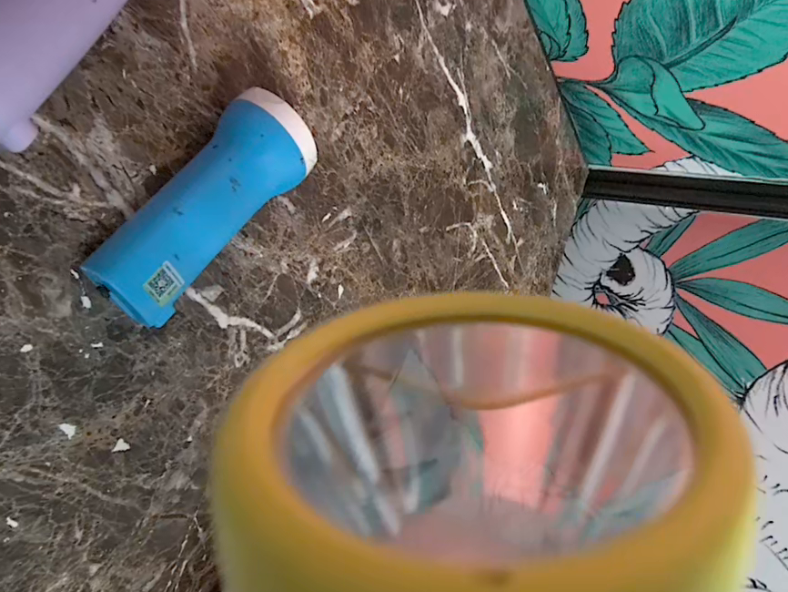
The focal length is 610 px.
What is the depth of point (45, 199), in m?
0.253
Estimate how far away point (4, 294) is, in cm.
24.5
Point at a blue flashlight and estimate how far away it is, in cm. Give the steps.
Position in the image: (257, 159)
Endpoints: (117, 303), (295, 110)
Apparent size = sqrt((295 - 117)^2 + (303 - 110)^2) = 263 px
True size: about 11.7 cm
Distance from the camera = focal length * true size / apparent size = 610 * 11.7 / 263 = 27.1 cm
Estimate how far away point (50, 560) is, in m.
0.279
